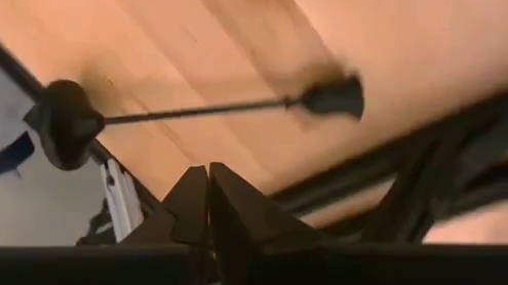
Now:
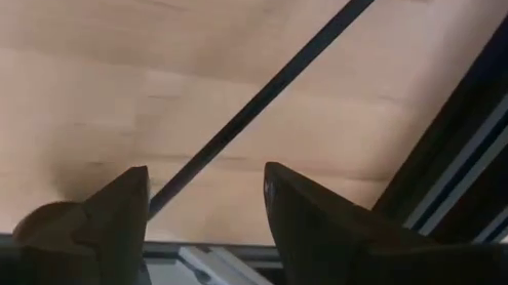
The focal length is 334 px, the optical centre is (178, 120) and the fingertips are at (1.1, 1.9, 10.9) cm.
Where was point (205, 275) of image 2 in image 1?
[112, 181]
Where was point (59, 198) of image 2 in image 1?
[76, 81]
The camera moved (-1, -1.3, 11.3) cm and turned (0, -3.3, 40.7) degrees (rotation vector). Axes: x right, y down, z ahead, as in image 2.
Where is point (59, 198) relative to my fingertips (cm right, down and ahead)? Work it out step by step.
In image 1: (76, 81)
Lens distortion: small
Without the rotation = (76, 81) rotated by (0, 3.3, -40.7) degrees = (94, 150)
Parallax in y = 150 - 198 = -48 px
Pixels from centre = 150 - 120 = 30 px
Depth = (focal length * move down - pixels from centre * move ahead) / parallax = (334 * (-1.3) - 30 * 11.3) / (-48) = (-434.2 - 339) / (-48) = -773.2 / (-48) = 16.1 cm
Right of the camera = (x - centre x) * depth / focal length = (59 - 178) * 16.1 / 334 = -5.7 cm
Down from the camera = (y - centre y) * depth / focal length = (198 - 120) * 16.1 / 334 = 3.8 cm
Offset = (right, down, depth) - fingertips = (-5.7, 3.8, 16.1) - (1.1, 1.9, 10.9) = (-6.8, 1.9, 5.2) cm
Between the fingers? no
